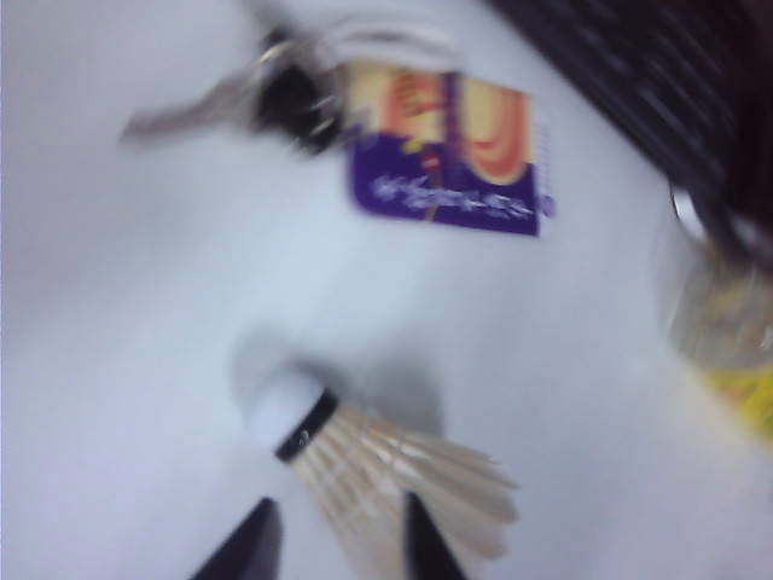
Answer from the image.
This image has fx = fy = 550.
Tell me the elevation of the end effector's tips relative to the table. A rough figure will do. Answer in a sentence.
The tips are 0.09 meters up.

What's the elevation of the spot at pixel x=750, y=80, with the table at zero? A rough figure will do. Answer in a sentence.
Its height is 0.03 meters.

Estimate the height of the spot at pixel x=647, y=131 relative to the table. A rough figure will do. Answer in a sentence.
It's 0.02 meters up.

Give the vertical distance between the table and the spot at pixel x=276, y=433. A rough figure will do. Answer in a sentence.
It's 0.02 meters up.

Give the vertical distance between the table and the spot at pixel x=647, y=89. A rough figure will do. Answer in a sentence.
It's 0.03 meters up.

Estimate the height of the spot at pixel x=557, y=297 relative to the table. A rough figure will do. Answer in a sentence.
Its height is 0.00 meters.

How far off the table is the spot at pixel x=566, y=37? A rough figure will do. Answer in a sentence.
It's 0.02 meters up.

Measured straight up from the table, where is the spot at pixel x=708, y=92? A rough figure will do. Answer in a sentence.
Its height is 0.03 meters.

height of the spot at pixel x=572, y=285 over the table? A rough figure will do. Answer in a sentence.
It's 0.00 meters up.

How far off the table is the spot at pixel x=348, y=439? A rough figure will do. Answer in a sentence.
Its height is 0.03 meters.

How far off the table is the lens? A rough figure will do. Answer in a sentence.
It's 0.18 meters up.

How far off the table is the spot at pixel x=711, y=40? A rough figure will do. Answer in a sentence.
Its height is 0.03 meters.

